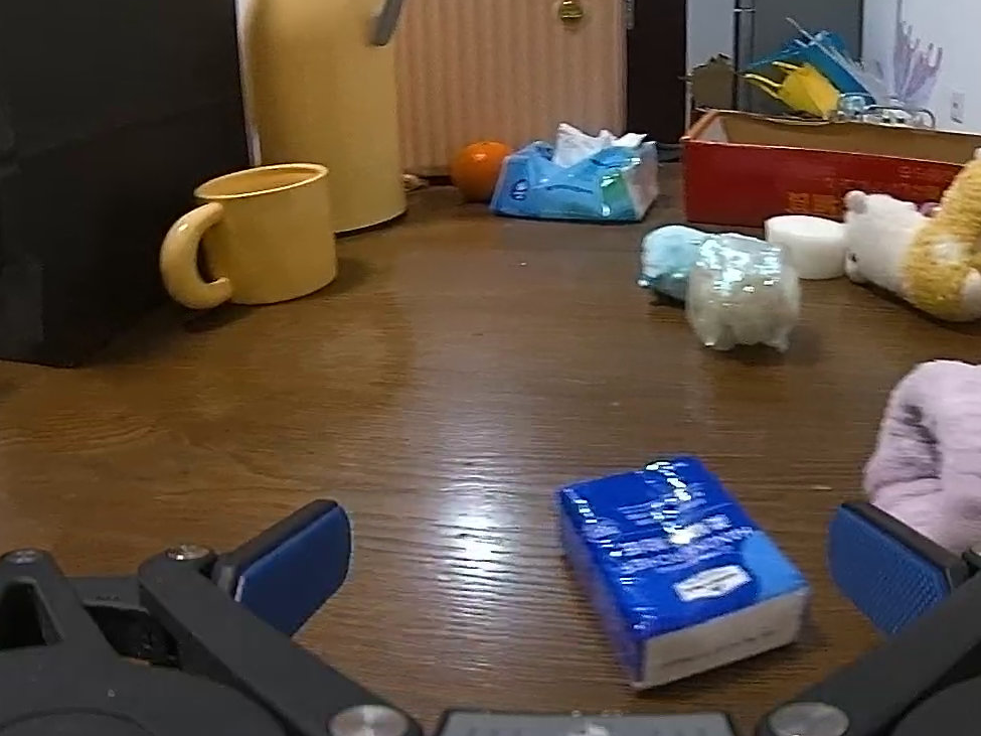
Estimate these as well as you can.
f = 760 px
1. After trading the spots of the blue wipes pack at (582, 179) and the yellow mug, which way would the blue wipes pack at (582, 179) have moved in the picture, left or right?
left
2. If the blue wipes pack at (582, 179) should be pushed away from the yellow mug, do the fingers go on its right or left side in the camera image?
left
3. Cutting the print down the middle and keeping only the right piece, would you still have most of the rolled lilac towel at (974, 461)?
yes
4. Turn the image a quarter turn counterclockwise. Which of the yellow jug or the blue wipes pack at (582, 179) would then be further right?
the blue wipes pack
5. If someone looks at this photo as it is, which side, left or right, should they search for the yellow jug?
left
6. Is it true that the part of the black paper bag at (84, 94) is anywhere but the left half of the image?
no
